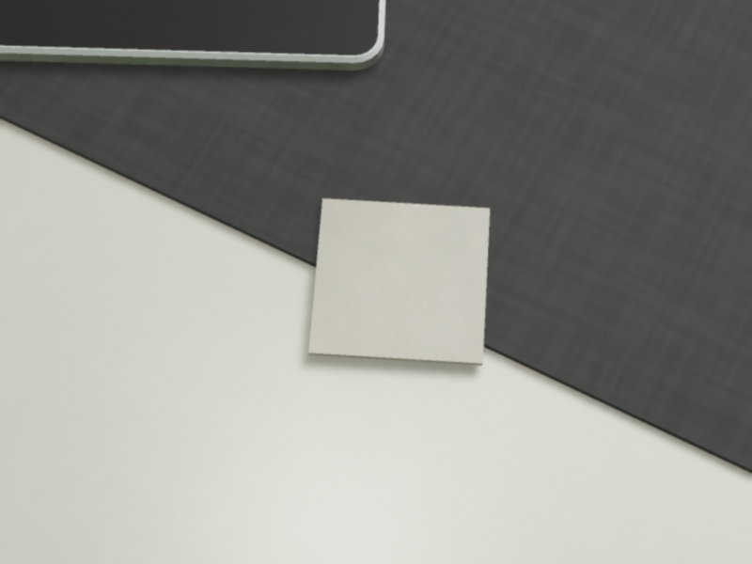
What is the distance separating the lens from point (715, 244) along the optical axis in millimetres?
596

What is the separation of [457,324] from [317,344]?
4.6cm

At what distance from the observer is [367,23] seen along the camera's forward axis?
24.57 inches

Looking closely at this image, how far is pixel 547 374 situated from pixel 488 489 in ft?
0.14

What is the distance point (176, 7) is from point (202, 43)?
0.70 inches

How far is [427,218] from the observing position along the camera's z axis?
599mm

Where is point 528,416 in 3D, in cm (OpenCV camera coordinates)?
(4.9, 4.4, 57.4)

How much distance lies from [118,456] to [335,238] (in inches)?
4.01

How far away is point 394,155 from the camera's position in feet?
2.00

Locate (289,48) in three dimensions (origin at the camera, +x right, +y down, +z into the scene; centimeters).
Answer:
(-3.0, -8.2, 62.0)

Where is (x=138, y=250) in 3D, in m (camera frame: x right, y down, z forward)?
(-0.080, -0.011, 0.600)

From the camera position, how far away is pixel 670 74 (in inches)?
24.58

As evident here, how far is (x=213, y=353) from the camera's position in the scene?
0.58 m

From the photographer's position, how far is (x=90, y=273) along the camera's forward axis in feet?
1.96

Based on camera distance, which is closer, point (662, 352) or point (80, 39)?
point (662, 352)

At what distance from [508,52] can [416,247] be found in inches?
3.33

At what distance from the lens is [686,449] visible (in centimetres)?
56.9

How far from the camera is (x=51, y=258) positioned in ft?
1.96

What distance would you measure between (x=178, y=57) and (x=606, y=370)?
0.18 meters
